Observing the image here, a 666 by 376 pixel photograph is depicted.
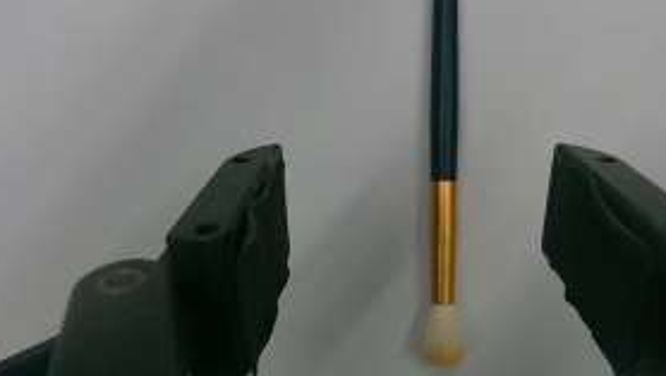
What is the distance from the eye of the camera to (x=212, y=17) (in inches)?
6.17

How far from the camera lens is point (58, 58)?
159mm

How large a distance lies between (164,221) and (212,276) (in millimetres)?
87

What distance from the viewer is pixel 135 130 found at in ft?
0.518

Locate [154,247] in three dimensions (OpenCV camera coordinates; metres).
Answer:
(-0.052, 0.018, 0.157)

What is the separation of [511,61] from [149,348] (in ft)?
0.422

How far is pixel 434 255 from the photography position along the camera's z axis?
149 millimetres

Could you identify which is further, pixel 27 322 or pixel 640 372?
pixel 27 322

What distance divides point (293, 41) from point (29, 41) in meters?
0.076

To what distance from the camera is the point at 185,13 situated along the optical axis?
15.7cm

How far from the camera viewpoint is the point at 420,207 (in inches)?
6.01

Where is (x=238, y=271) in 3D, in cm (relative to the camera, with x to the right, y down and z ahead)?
(-1.4, 1.2, 7.8)

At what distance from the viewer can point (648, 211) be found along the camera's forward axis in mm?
75

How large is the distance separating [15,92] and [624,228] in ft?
0.537

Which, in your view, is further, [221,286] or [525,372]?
[525,372]

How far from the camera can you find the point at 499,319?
0.151m

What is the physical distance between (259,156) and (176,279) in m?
0.033

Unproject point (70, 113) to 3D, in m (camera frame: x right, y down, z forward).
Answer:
(-0.076, -0.021, 0.159)

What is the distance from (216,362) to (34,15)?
130 mm

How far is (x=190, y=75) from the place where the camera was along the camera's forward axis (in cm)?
15.7

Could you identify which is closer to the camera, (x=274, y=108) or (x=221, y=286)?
(x=221, y=286)
